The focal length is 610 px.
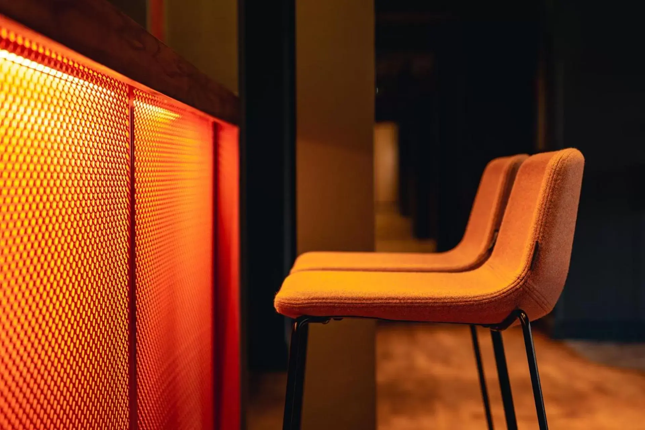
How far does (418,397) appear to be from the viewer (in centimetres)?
240

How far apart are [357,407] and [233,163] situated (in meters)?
0.88

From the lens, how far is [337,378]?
6.38ft

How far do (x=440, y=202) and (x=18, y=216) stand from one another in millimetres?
4634

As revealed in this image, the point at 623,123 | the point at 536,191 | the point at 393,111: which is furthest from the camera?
the point at 393,111

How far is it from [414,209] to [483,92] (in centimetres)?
569

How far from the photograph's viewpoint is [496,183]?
5.70 feet

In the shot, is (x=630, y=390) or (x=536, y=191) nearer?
(x=536, y=191)

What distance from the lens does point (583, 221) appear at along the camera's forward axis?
3416mm

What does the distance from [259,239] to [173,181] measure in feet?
5.95

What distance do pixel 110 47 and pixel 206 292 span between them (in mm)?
816

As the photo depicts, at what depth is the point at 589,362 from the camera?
2912 mm

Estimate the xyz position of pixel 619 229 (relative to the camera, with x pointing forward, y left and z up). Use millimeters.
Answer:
(3389, -1641, -78)

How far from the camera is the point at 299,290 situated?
3.38ft

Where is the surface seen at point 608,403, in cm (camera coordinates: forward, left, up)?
(231, -108, -71)

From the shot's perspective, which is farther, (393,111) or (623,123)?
(393,111)

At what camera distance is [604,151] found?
3375mm

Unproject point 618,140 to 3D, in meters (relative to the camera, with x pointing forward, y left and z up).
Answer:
(3.37, -1.63, 0.41)

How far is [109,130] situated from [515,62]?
4.23 m

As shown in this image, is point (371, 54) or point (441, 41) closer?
point (371, 54)

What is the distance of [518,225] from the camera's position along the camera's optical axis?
4.08ft

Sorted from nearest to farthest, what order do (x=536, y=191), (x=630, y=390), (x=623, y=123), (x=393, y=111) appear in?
(x=536, y=191), (x=630, y=390), (x=623, y=123), (x=393, y=111)

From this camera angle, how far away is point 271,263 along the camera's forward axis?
2953 mm
